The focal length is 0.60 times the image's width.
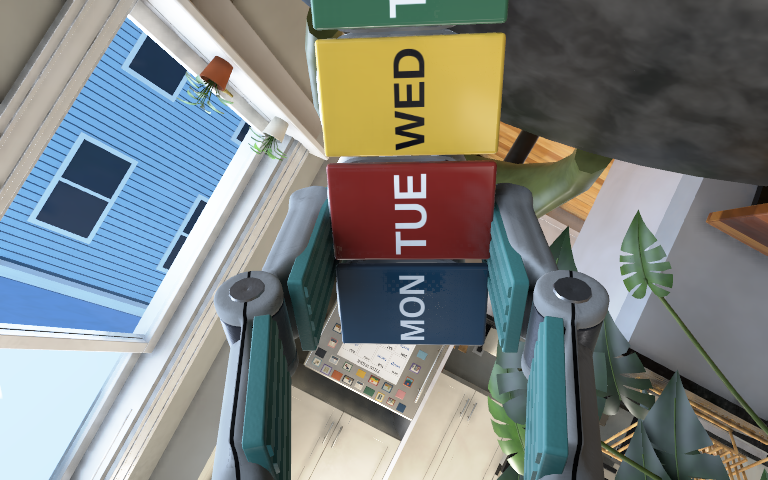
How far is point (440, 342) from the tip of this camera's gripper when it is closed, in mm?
33

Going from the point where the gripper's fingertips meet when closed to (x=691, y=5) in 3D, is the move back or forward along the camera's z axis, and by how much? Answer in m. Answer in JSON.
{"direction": "forward", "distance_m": 0.247}

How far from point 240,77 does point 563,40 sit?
1.15m

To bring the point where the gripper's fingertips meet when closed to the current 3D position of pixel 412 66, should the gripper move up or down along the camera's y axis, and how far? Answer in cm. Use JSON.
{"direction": "up", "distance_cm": 4.2}

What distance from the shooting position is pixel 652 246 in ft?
4.94

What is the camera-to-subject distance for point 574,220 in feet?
10.62

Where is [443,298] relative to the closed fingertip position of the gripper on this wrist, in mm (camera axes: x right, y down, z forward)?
(10, 16, 1)

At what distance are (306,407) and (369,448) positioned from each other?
0.46 metres

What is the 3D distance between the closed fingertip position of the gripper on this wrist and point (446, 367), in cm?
367.9

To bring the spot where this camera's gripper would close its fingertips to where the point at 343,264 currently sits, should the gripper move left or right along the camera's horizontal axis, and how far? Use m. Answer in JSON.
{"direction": "left", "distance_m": 0.019}

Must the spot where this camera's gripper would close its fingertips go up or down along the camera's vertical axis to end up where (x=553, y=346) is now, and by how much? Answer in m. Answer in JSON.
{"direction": "down", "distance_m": 0.019}

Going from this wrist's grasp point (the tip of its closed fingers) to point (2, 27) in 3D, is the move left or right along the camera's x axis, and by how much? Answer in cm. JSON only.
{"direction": "left", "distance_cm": 75.2}

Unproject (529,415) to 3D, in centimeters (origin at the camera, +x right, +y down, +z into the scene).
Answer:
(2.9, 3.5, 9.4)

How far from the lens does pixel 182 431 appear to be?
6.536ft

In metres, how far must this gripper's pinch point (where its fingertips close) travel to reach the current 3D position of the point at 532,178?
0.86

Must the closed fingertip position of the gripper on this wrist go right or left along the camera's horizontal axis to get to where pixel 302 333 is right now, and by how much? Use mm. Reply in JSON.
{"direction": "left", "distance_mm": 27}

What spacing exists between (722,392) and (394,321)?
1.66 metres

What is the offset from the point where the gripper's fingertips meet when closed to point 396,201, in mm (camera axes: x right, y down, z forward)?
(-4, -12, -11)

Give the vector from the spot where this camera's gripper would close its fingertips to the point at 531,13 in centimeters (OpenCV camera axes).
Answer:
(14.4, -23.4, 34.6)

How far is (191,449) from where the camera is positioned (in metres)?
1.99
